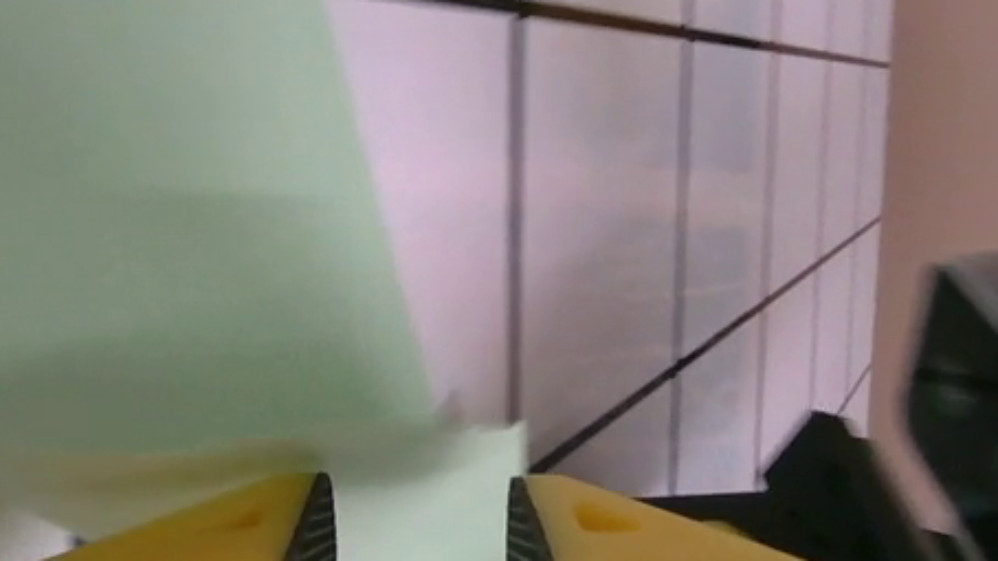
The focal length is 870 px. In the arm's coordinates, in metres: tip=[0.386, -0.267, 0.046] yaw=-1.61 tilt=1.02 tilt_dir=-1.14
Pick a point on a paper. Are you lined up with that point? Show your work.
Paper: at (62, 256)
Spot straight below the gripper: (201, 448)
Offset right in the image ~ -0.020 m
Offset up in the image ~ 0.027 m
Image right, in the arm's axes = (cos(yaw), sin(yaw)) = (cos(-1.61), sin(-1.61)) = (-0.039, -0.999)
Image up, in the arm's axes = (-sin(yaw), cos(yaw)) = (0.999, -0.039)
Move = offset right * image right + offset up * image up = -0.020 * (-0.039, -0.999) + 0.027 * (0.999, -0.039) = (0.028, 0.019) m
Goal = tip + move = (0.386, -0.267) + (0.028, 0.019) = (0.414, -0.248) m
Distance to move = sqrt(0.028**2 + 0.019**2) = 0.034 m
Lined up (within 0.02 m)? 0.034 >= 0.02, so no
